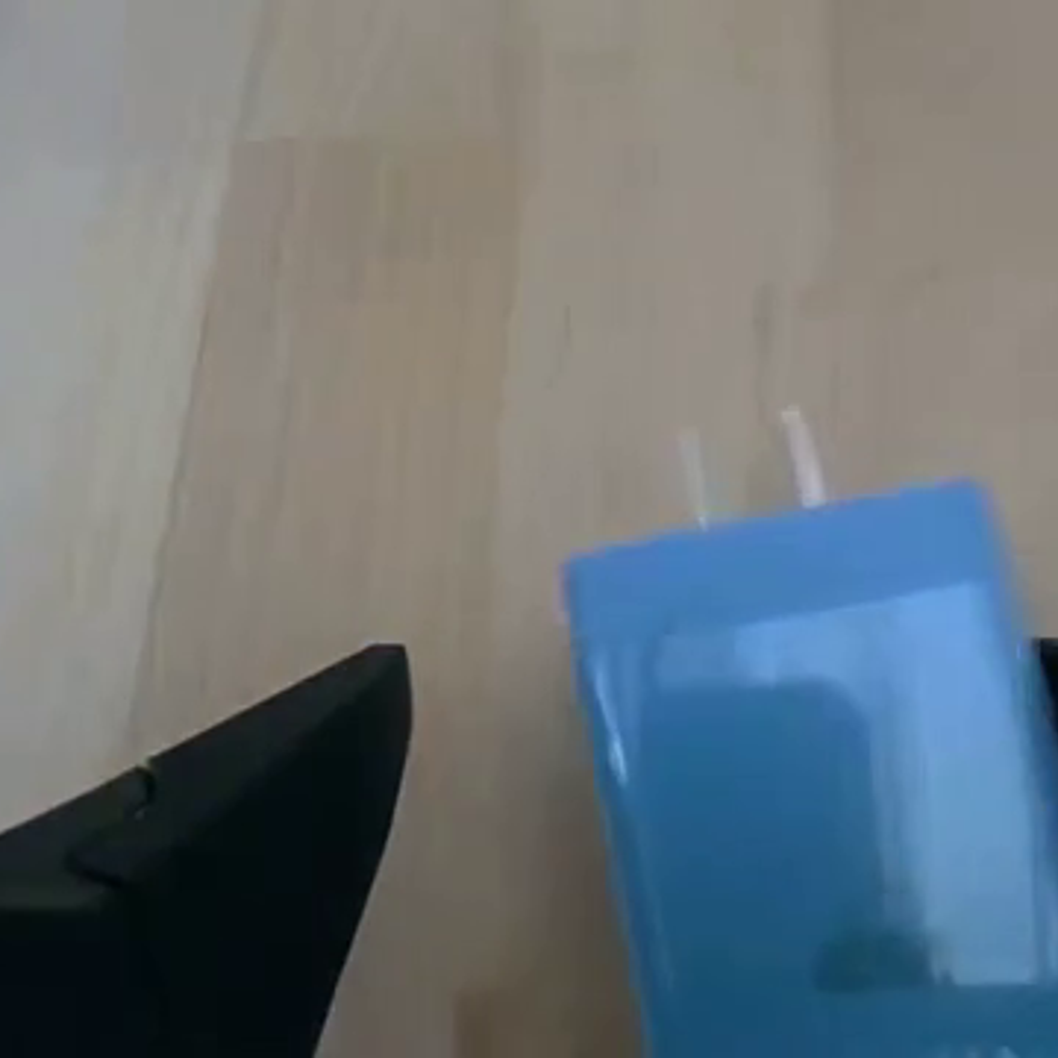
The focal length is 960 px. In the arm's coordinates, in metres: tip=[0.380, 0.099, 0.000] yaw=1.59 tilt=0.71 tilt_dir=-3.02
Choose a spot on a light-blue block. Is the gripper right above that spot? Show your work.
Light-blue block: pixel (833, 747)
Where the gripper would land: (730, 685)
Offset right in the image ≈ 0.009 m
Offset up in the image ≈ -0.008 m
Image right, in the arm's axes = (cos(yaw), sin(yaw)) = (cos(1.59), sin(1.59)) = (-0.019, 1.000)
Image up, in the arm's axes = (-sin(yaw), cos(yaw)) = (-1.000, -0.019)
Move = offset right × image right + offset up × image up = 0.009 × (-0.019, 1.000) + (-0.008) × (-1.000, -0.019) = (0.008, 0.009) m
Goal = tip + move = (0.380, 0.099) + (0.008, 0.009) = (0.388, 0.108) m
Distance to move = √(0.008² + 0.009²) = 0.012 m
Lined up (within 0.02 m)? 0.012 < 0.02, so yes
